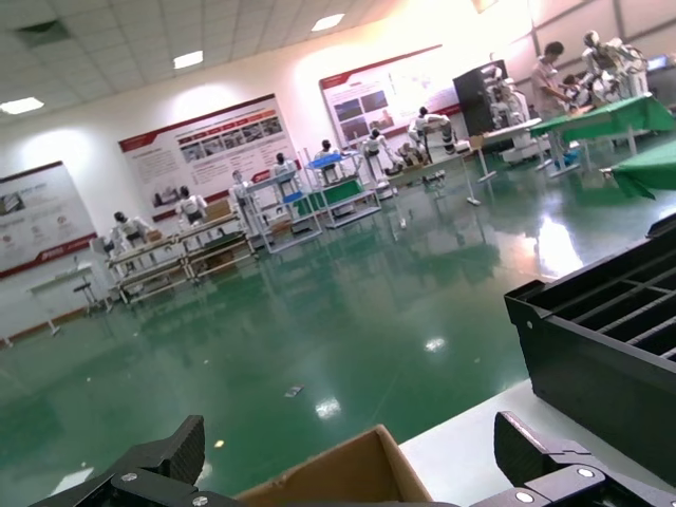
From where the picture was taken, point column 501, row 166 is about 6.56 metres away.
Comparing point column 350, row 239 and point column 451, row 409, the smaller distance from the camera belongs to point column 451, row 409.
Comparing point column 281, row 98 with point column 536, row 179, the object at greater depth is point column 281, row 98.
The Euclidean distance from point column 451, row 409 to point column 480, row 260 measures 1.77 metres.
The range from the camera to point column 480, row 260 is 3.42 metres.
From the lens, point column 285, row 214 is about 6.87 metres away.
